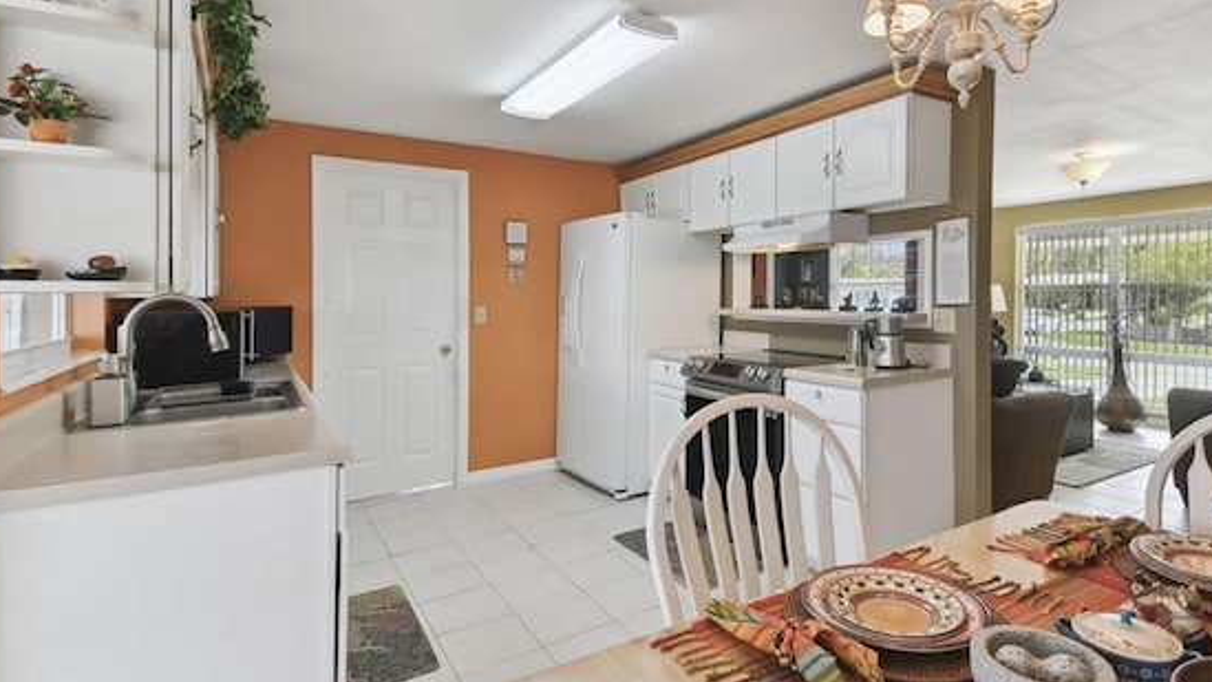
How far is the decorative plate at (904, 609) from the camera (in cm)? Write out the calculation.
Opposite edges: (797, 593), (987, 622)
Physical size ≈ 29.1 cm
Size in the image = √((987 − 797)² + (622 − 593)²) = 192 px
Focal length ≈ 650 px
Distance from the camera = focal length × physical size ÷ size in the image = 650 × 29.1 ÷ 192 = 98.5 cm
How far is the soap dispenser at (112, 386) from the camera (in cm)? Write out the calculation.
Opposite edges: (109, 353), (109, 427)
Physical size ≈ 21.4 cm
Size in the image = 427 − 353 = 74 px
Distance from the camera = focal length × physical size ÷ size in the image = 650 × 21.4 ÷ 74 = 188.0 cm
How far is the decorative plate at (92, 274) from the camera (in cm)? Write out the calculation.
Opposite edges: (66, 276), (128, 272)
Physical size ≈ 12.7 cm
Size in the image = √((128 − 66)² + (276 − 272)²) = 62 px
Distance from the camera = focal length × physical size ÷ size in the image = 650 × 12.7 ÷ 62 = 133.1 cm
